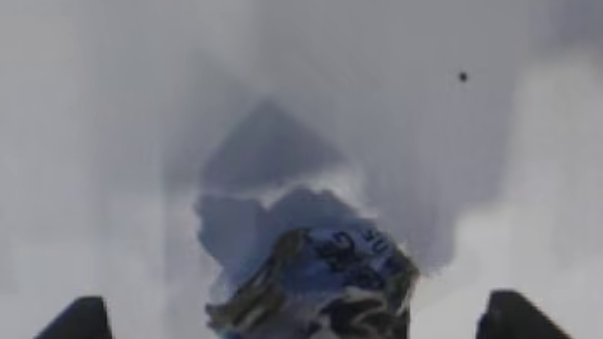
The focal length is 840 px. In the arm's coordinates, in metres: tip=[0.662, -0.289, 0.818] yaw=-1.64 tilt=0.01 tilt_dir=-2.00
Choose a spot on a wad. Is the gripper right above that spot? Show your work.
Wad: at (316, 329)
Where the gripper would land: (289, 310)
Gap right in the picture ≈ 0.003 m
Gap up in the picture ≈ -0.001 m
Picture right, in the arm's axes = (cos(yaw), sin(yaw)) = (cos(-1.64), sin(-1.64)) = (-0.069, -0.998)
Picture up, in the arm's axes = (-sin(yaw), cos(yaw)) = (0.998, -0.069)
Move = gap right × picture right + gap up × picture up = 0.003 × (-0.069, -0.998) + (-0.001) × (0.998, -0.069) = (-0.001, -0.003) m
Goal = tip + move = (0.662, -0.289) + (-0.001, -0.003) = (0.661, -0.292) m
Distance to move = √((-0.001)² + (-0.003)²) = 0.003 m
Lined up (within 0.02 m)? 0.003 < 0.02, so yes
